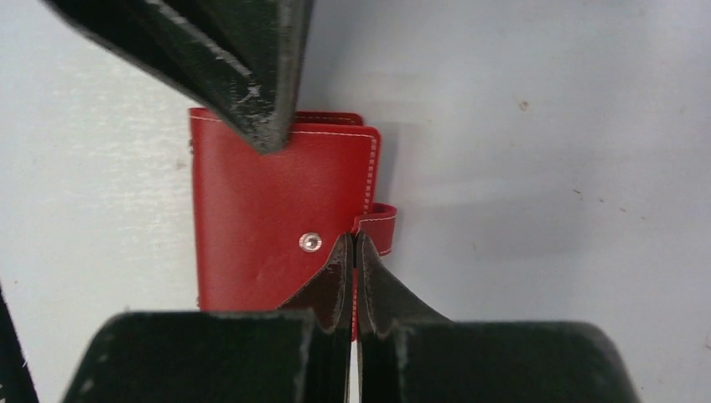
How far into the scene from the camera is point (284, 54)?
0.326 feet

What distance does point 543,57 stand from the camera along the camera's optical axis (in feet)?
0.549

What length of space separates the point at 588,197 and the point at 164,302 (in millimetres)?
225

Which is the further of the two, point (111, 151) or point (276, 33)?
point (111, 151)

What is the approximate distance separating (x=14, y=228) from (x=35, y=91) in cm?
6.2

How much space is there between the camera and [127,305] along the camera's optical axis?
6.92 inches

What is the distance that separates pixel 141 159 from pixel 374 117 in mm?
105

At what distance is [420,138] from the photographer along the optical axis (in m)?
0.171

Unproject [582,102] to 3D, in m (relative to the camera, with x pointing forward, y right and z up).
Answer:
(0.176, 0.110, 0.049)

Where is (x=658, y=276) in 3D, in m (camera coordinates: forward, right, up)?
(0.212, 0.178, -0.045)

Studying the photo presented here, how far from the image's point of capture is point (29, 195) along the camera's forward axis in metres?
0.156

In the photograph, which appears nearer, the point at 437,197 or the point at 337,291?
the point at 337,291

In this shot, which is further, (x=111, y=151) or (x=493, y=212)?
(x=493, y=212)

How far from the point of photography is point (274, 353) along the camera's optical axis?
0.031 metres

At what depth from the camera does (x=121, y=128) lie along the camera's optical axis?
0.504ft

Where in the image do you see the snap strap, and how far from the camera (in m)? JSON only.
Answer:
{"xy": [379, 227], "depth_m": 0.158}

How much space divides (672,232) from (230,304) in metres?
0.242

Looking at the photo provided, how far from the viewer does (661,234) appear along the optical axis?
8.04 inches
